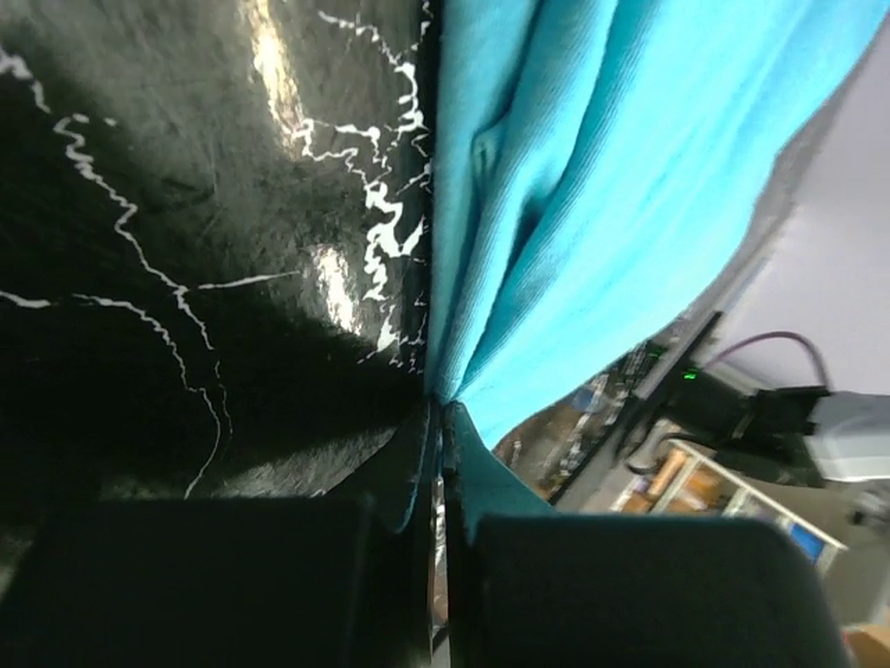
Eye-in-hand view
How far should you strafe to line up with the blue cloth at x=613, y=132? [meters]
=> 0.034m right
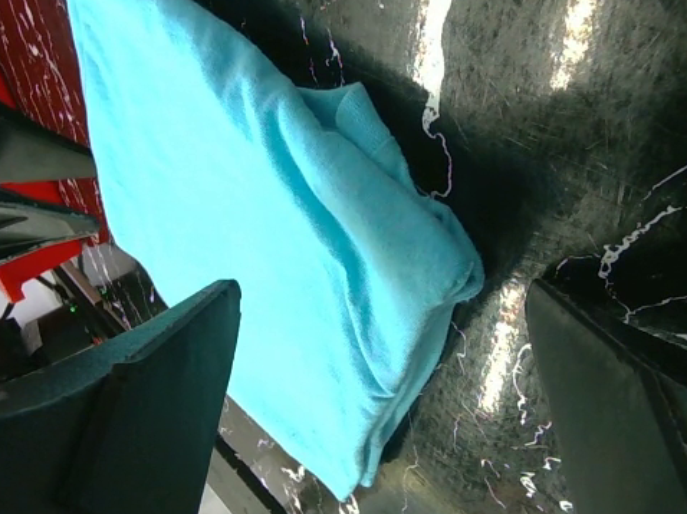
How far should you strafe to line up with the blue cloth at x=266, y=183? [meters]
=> 0.037m left
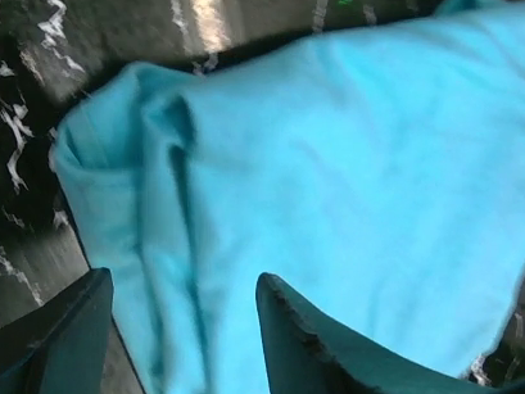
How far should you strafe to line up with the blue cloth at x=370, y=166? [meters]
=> 0.068m right
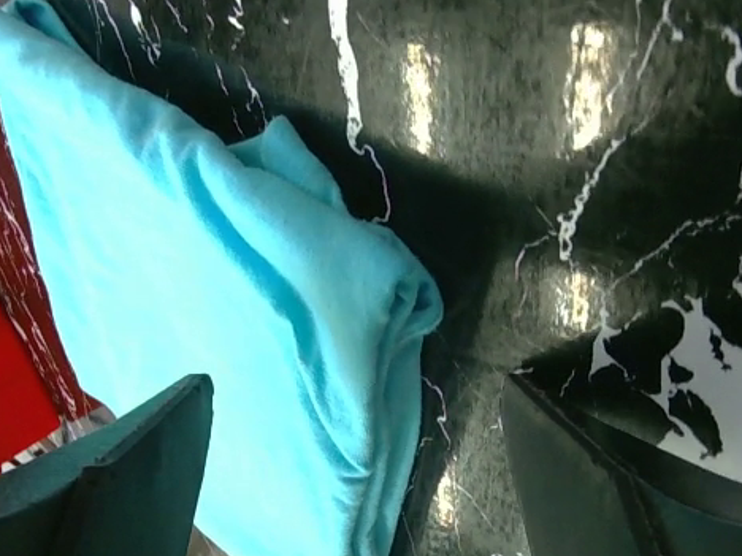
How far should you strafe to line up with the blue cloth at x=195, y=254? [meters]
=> 0.047m left
